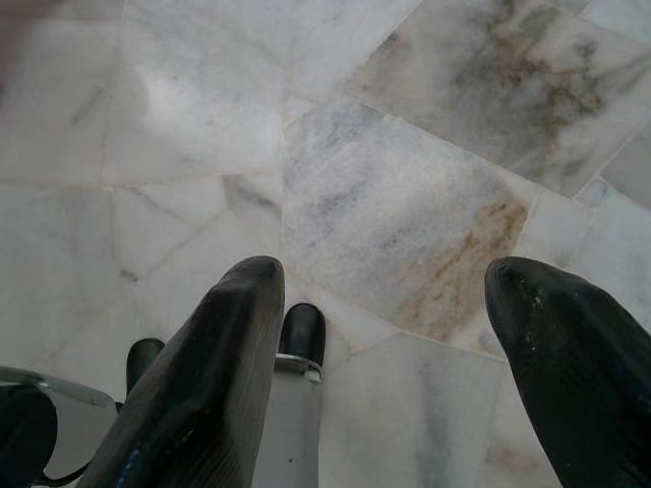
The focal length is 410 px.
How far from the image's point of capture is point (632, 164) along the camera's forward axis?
26.97 inches

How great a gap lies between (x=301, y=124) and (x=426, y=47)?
25.9cm

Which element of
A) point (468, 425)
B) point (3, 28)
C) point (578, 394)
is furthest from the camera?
point (3, 28)

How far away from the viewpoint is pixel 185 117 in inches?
28.01

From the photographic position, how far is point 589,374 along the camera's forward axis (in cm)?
6.4

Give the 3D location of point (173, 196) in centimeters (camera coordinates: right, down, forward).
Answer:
(-25.9, -7.5, 69.5)

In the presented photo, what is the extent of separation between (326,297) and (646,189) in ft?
1.841

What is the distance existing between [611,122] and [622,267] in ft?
0.810

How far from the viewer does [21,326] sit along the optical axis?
67.3 cm

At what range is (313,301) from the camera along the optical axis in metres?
0.671

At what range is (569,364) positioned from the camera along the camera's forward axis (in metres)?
0.069

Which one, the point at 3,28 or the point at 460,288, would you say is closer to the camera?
the point at 460,288

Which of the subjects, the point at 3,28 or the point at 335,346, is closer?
the point at 335,346

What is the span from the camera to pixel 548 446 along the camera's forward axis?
0.254 ft

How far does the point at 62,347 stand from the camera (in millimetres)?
669

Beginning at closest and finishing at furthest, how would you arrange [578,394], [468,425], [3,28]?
1. [578,394]
2. [468,425]
3. [3,28]

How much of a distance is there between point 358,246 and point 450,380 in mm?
257

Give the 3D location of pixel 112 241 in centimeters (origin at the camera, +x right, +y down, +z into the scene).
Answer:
(-35.9, 0.1, 68.8)

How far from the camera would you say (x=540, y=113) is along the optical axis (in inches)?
27.47

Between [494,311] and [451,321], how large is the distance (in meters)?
0.593

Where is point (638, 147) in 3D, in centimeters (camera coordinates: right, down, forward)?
(52.6, -15.7, 68.8)

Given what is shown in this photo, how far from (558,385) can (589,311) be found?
1.4 centimetres

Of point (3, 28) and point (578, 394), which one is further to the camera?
point (3, 28)
